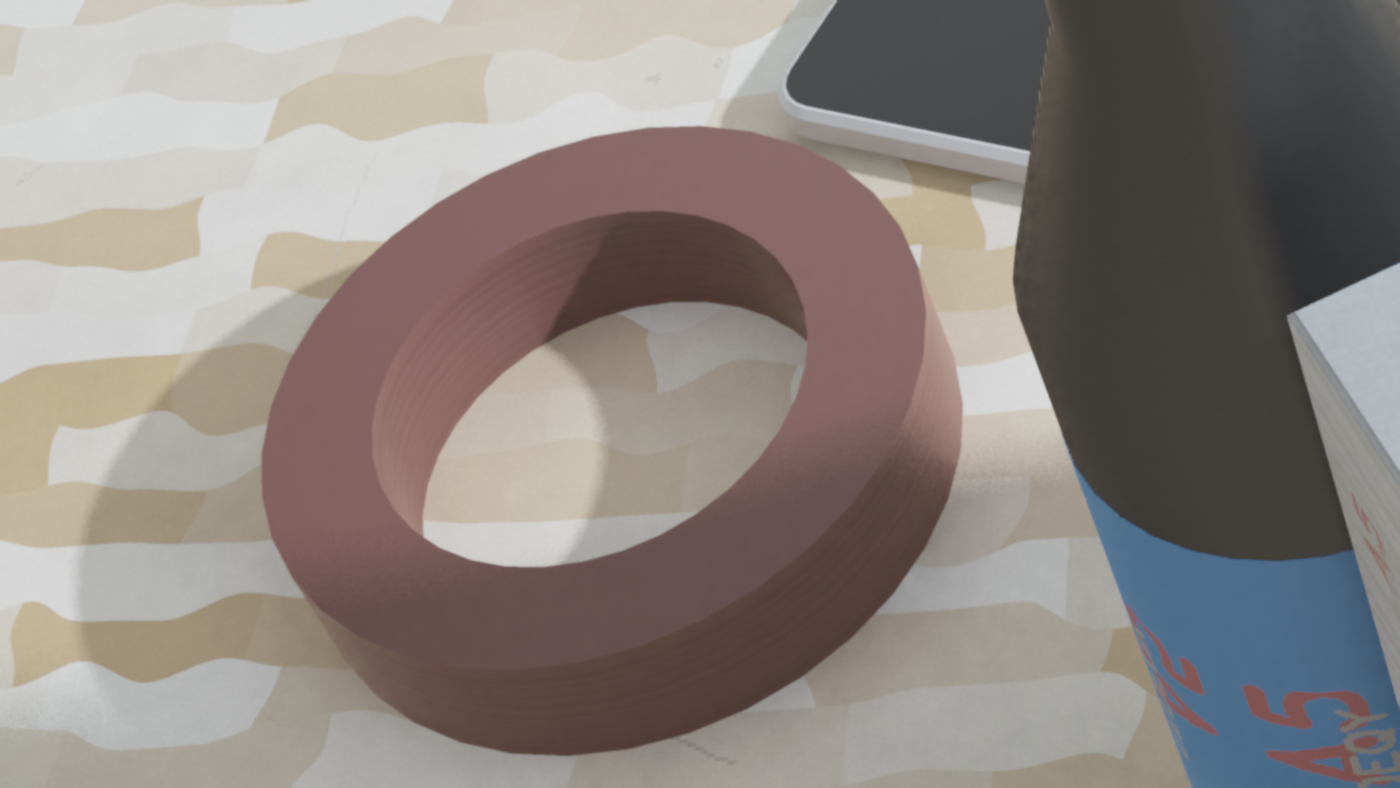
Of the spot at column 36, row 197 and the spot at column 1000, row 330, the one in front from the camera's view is the spot at column 1000, row 330.
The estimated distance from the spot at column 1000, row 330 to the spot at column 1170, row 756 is 0.095 m.
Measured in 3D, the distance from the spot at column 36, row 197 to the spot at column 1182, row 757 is 0.315 m.
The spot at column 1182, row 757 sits 0.476 m from the camera.
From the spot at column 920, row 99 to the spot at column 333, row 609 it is 0.143 m.
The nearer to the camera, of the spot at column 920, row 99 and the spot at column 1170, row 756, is the spot at column 1170, row 756.
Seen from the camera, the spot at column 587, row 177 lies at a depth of 0.628 m.
